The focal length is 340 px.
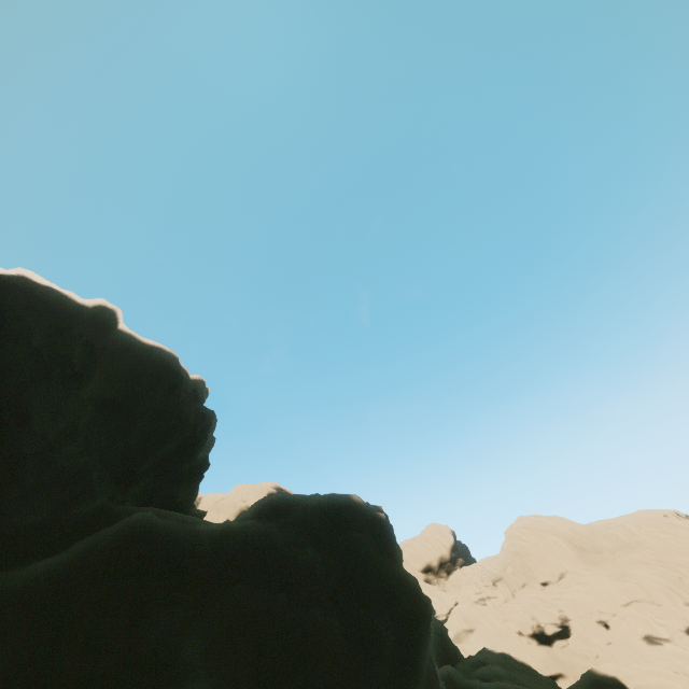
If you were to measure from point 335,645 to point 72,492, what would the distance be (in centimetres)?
1805

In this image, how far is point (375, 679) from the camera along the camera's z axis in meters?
14.2

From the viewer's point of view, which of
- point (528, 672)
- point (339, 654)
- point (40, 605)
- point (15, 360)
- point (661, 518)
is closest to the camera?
point (339, 654)

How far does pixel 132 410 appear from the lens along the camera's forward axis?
2964 centimetres

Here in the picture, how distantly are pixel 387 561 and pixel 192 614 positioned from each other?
33.1 feet

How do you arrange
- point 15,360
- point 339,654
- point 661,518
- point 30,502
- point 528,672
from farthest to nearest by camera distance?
point 661,518 → point 528,672 → point 15,360 → point 30,502 → point 339,654

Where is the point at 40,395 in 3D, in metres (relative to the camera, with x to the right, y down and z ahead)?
(-19.79, 3.33, 22.42)

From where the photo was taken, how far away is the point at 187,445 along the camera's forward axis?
31828 mm

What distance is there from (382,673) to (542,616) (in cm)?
5298

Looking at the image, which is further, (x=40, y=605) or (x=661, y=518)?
(x=661, y=518)

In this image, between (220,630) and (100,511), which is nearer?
(220,630)

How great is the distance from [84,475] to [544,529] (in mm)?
73464

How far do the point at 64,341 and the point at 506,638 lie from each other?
68.9 m

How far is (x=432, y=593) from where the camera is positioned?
6644cm

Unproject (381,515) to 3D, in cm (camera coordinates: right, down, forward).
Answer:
(255, 1173, 2369)

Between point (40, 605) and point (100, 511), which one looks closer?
point (40, 605)

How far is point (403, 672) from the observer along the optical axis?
14867 mm

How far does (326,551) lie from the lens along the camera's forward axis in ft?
63.9

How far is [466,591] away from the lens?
6119 cm

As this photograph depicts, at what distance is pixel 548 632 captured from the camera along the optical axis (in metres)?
49.8

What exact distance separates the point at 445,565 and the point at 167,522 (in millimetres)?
73837

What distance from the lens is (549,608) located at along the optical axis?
5169 cm

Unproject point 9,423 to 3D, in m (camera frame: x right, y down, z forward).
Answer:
(-19.65, 4.64, 20.19)
